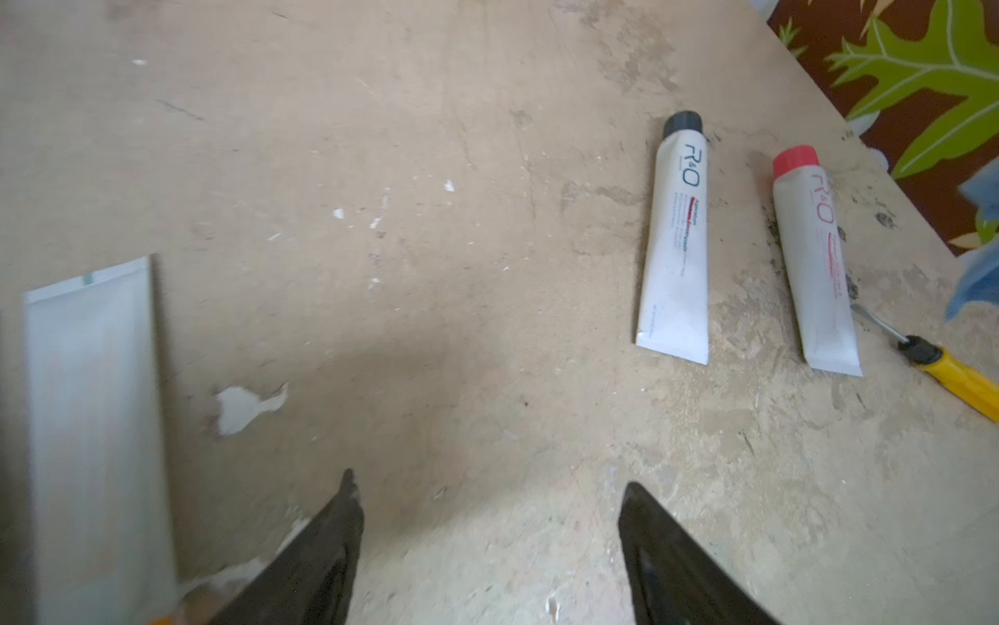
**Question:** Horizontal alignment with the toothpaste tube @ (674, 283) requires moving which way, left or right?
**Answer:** right

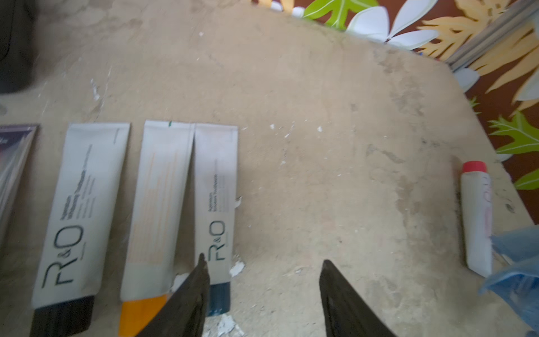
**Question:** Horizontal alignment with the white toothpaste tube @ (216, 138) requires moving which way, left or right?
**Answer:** left

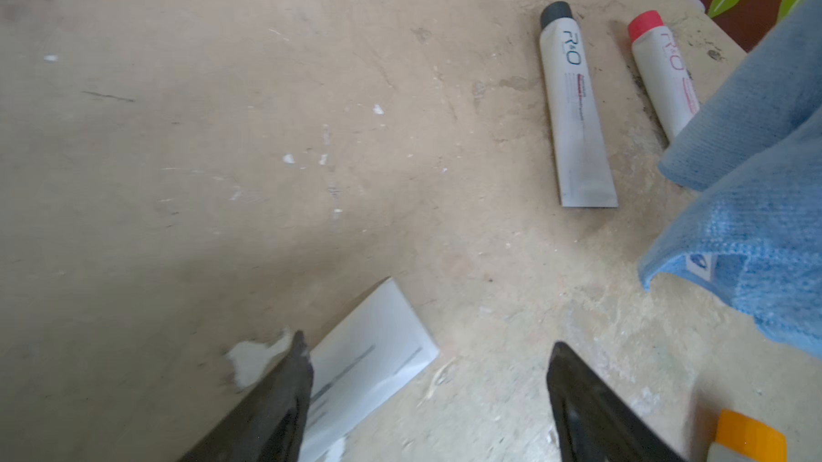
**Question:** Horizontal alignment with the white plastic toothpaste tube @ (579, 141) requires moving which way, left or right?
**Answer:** right

